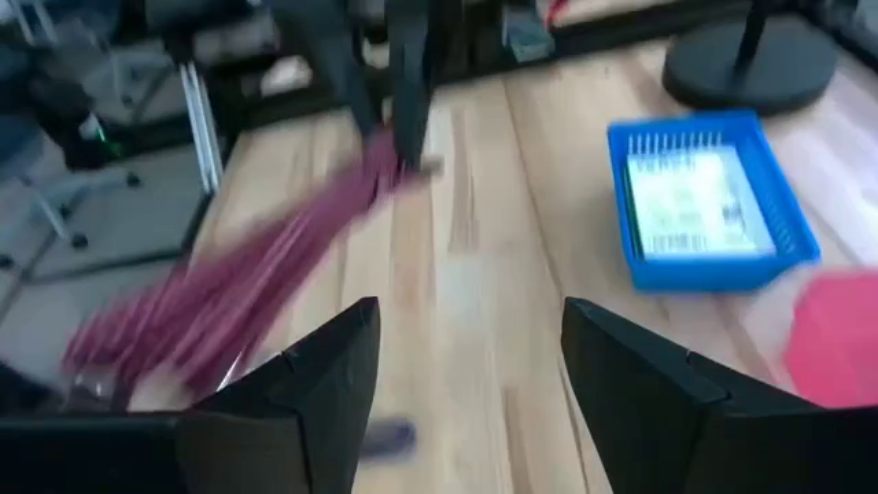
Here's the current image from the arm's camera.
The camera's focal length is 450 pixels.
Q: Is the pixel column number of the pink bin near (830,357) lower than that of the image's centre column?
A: no
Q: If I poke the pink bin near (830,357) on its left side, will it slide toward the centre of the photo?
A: no
